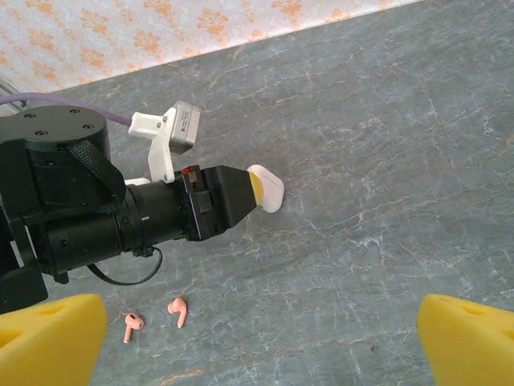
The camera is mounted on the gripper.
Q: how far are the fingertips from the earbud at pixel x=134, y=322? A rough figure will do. ~0.34 metres
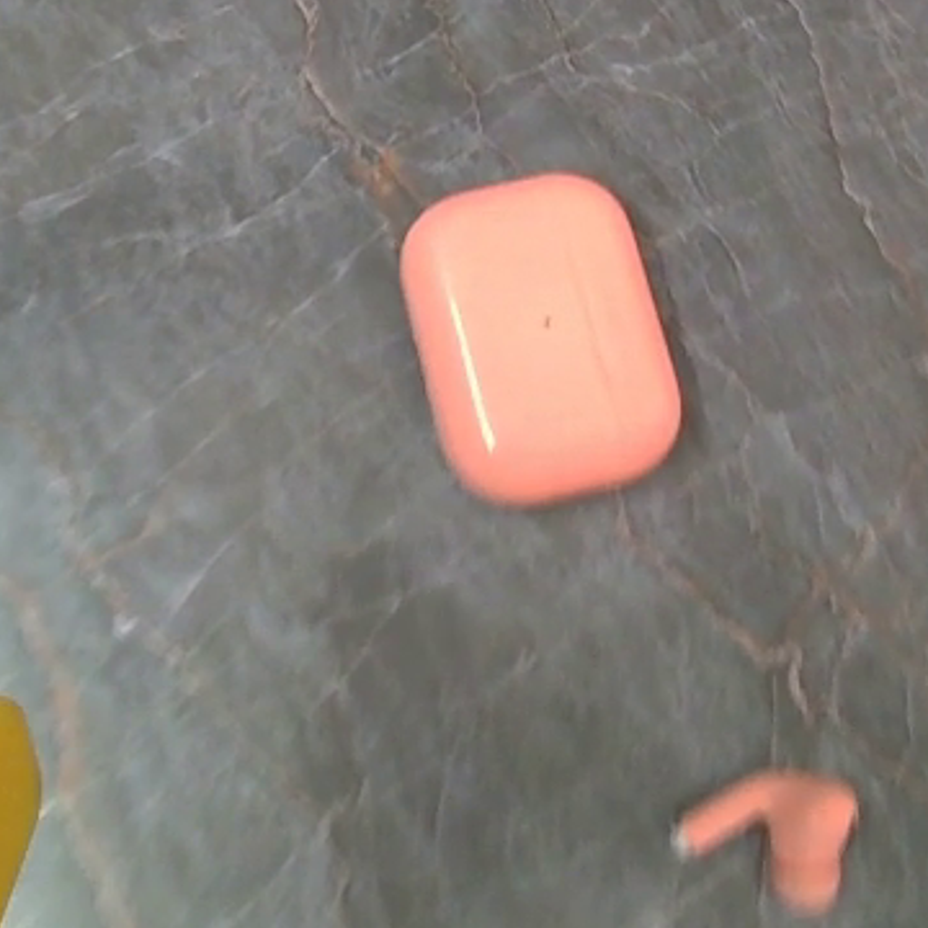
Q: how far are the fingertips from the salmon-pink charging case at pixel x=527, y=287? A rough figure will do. ~0.10 metres
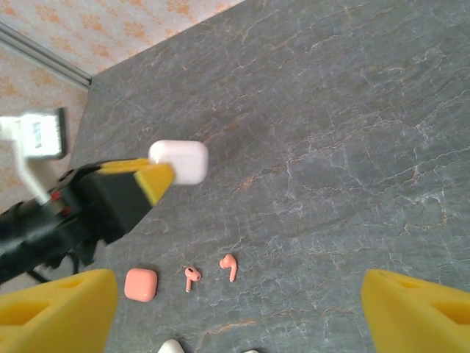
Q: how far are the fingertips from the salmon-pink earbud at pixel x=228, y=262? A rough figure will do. ~0.27 metres
